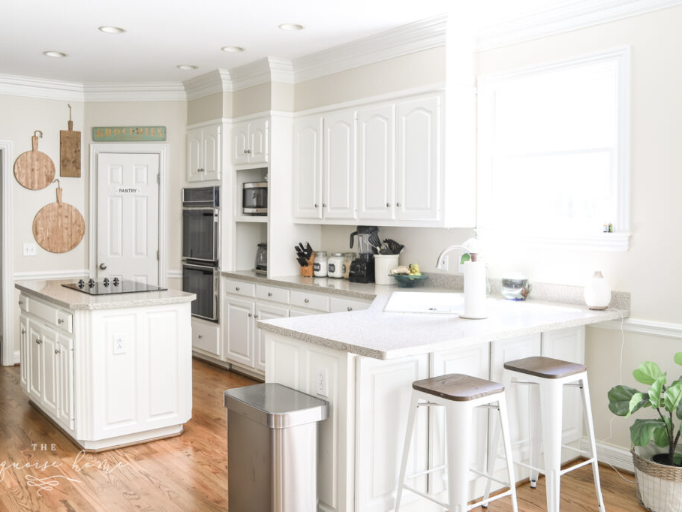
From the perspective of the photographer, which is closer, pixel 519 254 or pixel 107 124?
pixel 519 254

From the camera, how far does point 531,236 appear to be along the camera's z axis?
401 cm

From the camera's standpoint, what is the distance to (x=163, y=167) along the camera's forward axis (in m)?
6.17

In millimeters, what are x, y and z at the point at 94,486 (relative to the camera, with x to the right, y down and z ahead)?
(-1246, 1161, 3249)

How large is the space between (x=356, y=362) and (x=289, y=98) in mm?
3337

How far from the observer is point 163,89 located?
20.2 ft

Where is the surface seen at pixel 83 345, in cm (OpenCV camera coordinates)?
(-145, 50, 361)

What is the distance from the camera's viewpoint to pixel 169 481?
3326 mm

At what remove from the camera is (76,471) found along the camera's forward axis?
3.43 metres

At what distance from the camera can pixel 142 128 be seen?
20.2ft

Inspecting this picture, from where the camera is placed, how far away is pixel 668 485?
301 centimetres

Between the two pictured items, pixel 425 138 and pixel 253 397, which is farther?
pixel 425 138

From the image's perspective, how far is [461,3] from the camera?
151 inches

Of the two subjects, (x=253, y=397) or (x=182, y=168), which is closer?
(x=253, y=397)

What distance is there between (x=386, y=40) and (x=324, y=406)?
284 centimetres

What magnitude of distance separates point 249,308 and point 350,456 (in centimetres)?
296

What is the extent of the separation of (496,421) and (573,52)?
213 cm

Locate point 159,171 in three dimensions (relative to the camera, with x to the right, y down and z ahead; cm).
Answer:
(-174, -81, 617)

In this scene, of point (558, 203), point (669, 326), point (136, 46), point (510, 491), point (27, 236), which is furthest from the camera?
point (27, 236)

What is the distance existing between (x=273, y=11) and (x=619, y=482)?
3.34 m

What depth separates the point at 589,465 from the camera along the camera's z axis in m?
3.71

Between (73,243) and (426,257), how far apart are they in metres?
3.51

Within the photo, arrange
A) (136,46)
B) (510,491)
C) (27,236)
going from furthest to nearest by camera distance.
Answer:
(27,236), (136,46), (510,491)
